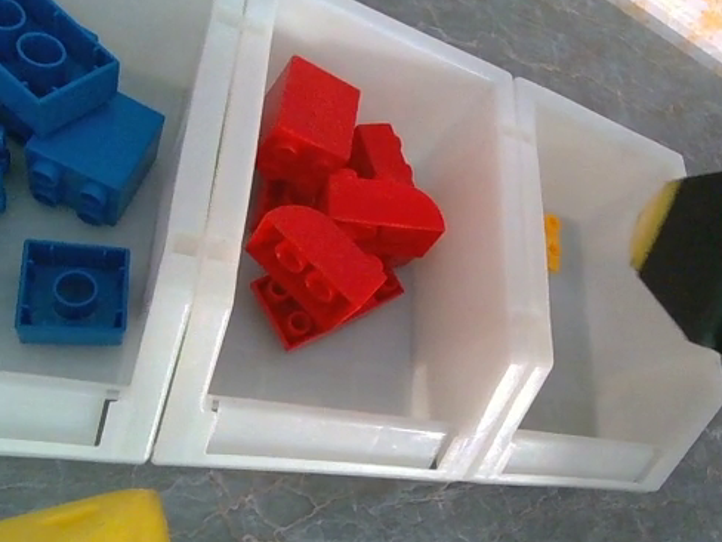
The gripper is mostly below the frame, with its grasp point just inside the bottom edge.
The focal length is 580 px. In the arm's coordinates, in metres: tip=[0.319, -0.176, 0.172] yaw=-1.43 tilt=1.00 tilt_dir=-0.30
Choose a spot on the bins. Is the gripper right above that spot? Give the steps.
Bins: pixel (342, 440)
Spot straight below the gripper: (216, 539)
Error right in the image ≈ 0.031 m
Error up in the image ≈ 0.034 m
Image right, in the arm's axes = (cos(yaw), sin(yaw)) = (cos(-1.43), sin(-1.43)) = (0.140, -0.990)
Image up, in the arm's axes = (-sin(yaw), cos(yaw)) = (0.990, 0.140)
Move = error right · image right + error up · image up = 0.031 · (0.140, -0.990) + 0.034 · (0.990, 0.140) = (0.038, -0.026) m
Goal = tip + move = (0.319, -0.176) + (0.038, -0.026) = (0.357, -0.202) m
Length of the move = √(0.038² + (-0.026)²) = 0.046 m
Lined up (within 0.02 m)? 0.046 ≥ 0.02, so no
